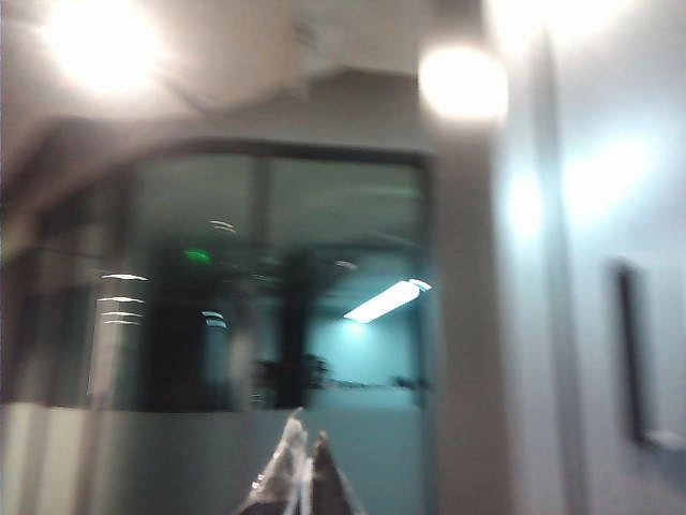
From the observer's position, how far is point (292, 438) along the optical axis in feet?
0.30
